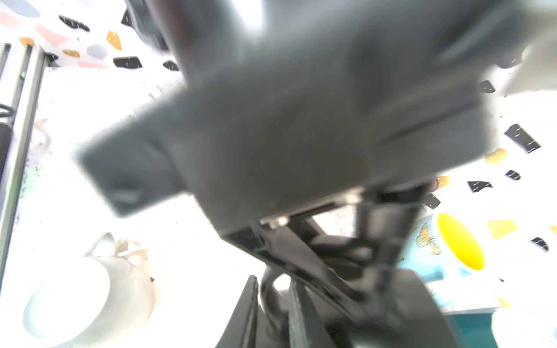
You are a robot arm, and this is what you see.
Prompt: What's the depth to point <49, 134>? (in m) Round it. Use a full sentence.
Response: Measured from the camera, point <49, 134> is 0.31m away.

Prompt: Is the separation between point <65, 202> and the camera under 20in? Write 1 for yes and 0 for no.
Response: 1

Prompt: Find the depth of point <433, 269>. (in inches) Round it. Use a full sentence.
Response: The estimated depth of point <433, 269> from the camera is 11in.

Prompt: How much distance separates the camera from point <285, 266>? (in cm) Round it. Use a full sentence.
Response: Relative to the camera, point <285, 266> sits at a depth of 7cm.

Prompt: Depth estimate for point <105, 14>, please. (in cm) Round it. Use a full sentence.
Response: The depth of point <105, 14> is 41cm.

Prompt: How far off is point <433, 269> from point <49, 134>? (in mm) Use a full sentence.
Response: Point <433, 269> lies at a distance from point <49, 134> of about 622mm.

